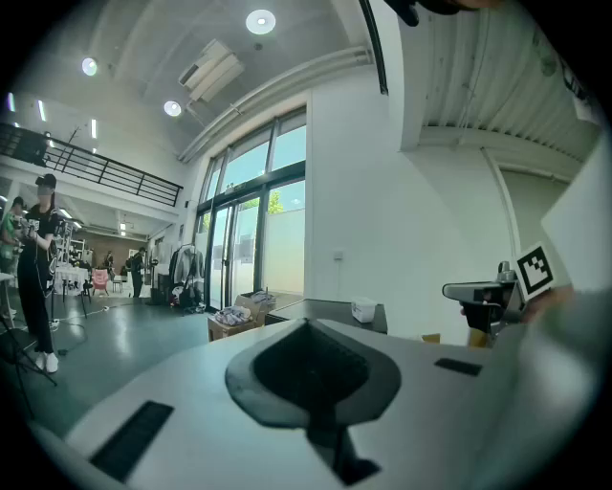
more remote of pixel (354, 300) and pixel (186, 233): Pixel (186, 233).
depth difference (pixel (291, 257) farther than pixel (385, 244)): 0.8 m.
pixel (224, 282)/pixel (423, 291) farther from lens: Pixel (224, 282).
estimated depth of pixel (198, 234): 3.5 m.
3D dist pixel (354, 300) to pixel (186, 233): 4.6 m.
